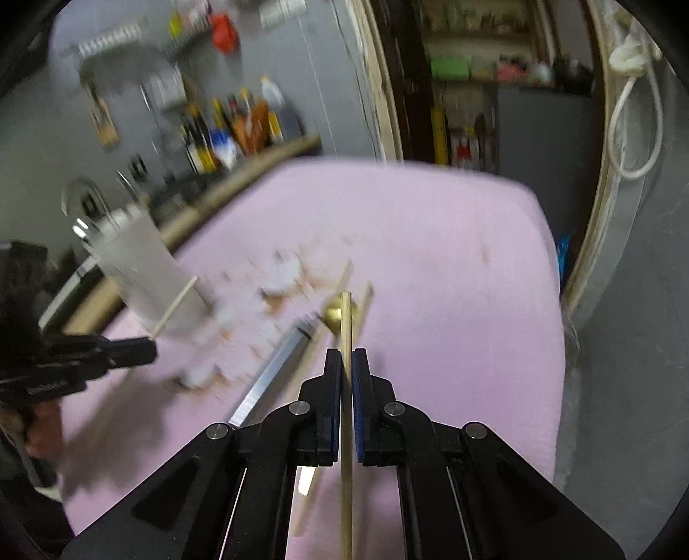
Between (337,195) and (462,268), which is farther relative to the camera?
(337,195)

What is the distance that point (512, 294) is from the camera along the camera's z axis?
176 millimetres

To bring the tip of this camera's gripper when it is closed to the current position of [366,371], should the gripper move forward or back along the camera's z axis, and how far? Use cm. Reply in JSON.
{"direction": "back", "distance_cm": 2.7}

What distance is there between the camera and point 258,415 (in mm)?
158

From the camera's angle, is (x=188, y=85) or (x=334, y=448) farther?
(x=188, y=85)

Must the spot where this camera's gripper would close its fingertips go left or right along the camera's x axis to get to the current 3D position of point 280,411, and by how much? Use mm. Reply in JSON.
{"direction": "left", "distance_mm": 21}

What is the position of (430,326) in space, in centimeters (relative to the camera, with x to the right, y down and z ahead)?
(6.2, 2.7, 17.8)

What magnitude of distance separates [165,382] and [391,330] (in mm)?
203

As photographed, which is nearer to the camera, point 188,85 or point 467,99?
point 188,85

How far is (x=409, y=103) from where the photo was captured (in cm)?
106.1

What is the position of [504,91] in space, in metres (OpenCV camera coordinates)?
(0.594, -0.716, 0.631)

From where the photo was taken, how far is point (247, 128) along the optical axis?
71.4 centimetres

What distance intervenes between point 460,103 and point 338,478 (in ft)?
6.79

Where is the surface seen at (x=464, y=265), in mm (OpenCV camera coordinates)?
(106, -19, 211)

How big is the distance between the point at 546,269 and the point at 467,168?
1.54 meters

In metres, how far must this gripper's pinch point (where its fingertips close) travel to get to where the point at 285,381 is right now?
0.07

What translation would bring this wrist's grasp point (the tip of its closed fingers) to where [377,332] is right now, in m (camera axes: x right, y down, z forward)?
(0.024, -0.005, 0.056)

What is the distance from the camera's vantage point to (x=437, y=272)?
21.4cm

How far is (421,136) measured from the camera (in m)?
1.22

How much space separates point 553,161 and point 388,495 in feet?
3.92

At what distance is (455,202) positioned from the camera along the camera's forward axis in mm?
286

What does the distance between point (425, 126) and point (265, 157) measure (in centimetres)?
103.2

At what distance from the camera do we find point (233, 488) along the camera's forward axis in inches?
2.17

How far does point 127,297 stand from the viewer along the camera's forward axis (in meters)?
0.21

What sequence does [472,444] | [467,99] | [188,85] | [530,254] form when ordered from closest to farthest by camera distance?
1. [472,444]
2. [530,254]
3. [188,85]
4. [467,99]

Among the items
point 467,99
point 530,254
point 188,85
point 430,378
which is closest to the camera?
point 430,378

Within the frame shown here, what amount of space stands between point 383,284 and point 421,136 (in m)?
1.36
